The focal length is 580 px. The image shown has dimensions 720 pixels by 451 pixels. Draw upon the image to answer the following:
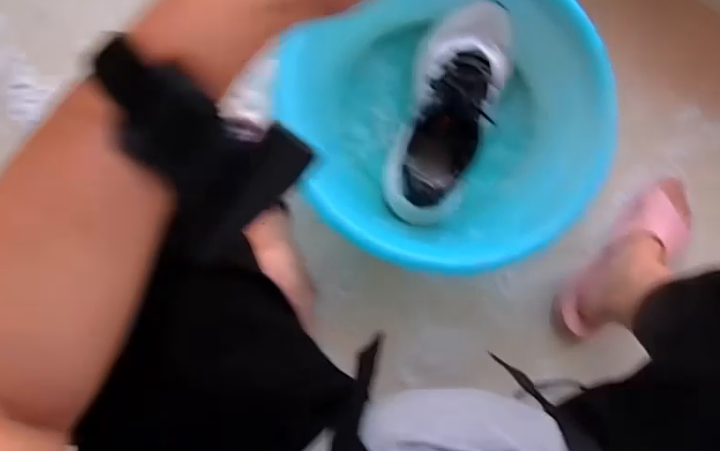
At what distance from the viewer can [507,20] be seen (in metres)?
0.638

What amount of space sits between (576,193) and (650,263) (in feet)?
0.394

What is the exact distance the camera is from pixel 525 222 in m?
0.618

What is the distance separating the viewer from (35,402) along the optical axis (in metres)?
0.199

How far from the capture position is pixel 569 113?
642 millimetres

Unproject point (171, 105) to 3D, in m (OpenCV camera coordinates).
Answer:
(-0.067, -0.042, 0.195)

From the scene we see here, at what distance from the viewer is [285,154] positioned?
0.780ft

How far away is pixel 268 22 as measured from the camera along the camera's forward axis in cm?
21.4

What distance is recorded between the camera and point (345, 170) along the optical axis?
66.2 cm

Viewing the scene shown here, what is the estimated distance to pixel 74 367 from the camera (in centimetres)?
20.9

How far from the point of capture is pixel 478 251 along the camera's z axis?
615mm

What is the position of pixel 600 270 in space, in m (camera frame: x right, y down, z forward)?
(0.294, 0.057, 0.662)

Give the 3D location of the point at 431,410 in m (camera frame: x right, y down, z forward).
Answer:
(0.046, 0.119, 0.356)
